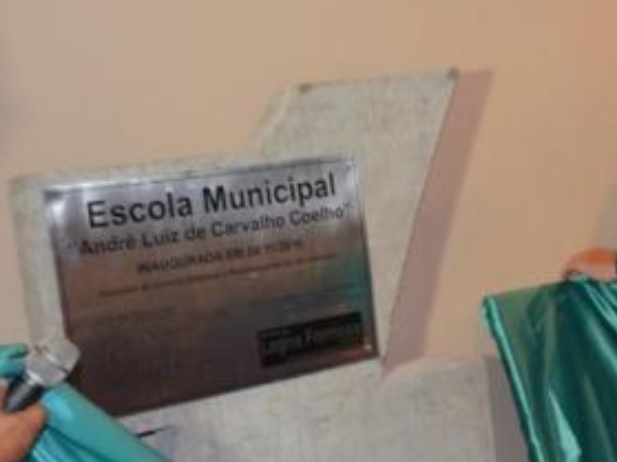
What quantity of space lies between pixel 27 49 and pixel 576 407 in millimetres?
1158

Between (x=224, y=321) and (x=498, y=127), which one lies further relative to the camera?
(x=498, y=127)

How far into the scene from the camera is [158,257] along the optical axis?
1.76 metres

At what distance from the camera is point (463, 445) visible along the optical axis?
6.76 ft

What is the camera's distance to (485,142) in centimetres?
225

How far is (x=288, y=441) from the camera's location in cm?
188

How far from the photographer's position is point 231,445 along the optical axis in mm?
1827

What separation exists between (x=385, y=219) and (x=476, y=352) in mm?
414

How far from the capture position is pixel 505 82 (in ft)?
7.46

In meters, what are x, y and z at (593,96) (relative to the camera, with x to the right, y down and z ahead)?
(0.61, -0.29, 2.42)

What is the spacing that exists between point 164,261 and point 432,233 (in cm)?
63

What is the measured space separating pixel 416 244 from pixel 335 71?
371 millimetres

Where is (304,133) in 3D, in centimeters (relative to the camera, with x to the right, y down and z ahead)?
(-1, -16, 190)

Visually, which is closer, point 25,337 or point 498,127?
point 25,337

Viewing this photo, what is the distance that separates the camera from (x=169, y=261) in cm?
177

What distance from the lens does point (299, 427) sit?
1.89 m

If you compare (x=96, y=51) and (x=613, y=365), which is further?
(x=613, y=365)

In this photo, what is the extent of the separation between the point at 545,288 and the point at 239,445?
2.23 feet

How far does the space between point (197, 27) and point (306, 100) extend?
211mm

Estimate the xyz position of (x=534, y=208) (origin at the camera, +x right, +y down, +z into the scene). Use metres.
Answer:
(0.47, -0.05, 2.33)

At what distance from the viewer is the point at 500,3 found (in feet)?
7.43
